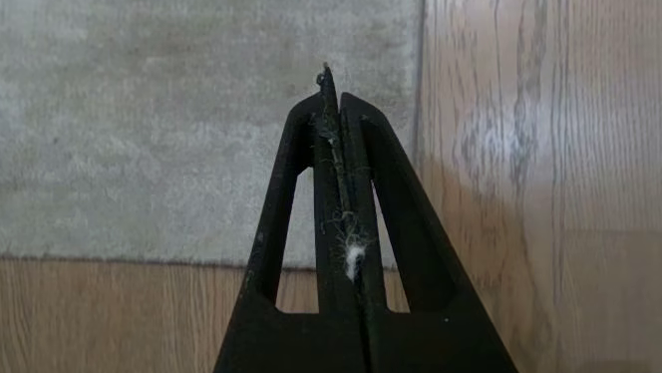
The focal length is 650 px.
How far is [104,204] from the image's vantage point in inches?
23.51

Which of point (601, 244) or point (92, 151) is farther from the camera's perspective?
point (601, 244)

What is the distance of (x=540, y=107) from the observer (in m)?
0.63

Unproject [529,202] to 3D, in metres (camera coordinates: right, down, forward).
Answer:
(0.188, 0.015, 0.637)

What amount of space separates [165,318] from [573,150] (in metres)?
0.42

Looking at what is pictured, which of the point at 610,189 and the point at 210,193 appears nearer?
the point at 210,193

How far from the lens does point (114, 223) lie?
0.60 meters

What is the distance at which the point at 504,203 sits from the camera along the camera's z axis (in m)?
0.64

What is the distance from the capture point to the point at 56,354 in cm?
61.3

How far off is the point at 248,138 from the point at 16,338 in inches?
11.75

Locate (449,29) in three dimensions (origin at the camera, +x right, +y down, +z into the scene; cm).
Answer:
(11.1, -15.1, 62.0)

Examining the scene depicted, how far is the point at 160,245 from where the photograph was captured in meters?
0.60

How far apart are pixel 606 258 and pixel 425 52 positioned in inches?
10.40

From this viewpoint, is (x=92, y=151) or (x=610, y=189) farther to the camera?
(x=610, y=189)

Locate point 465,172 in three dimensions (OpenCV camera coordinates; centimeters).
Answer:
(12.6, -1.5, 63.1)

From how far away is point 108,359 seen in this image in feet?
2.02

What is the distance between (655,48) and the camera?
0.64 metres

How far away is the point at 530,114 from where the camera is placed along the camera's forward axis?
2.070ft

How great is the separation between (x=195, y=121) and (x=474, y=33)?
0.28 meters

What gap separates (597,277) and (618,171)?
4.11 inches

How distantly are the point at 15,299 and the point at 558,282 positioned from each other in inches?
20.64
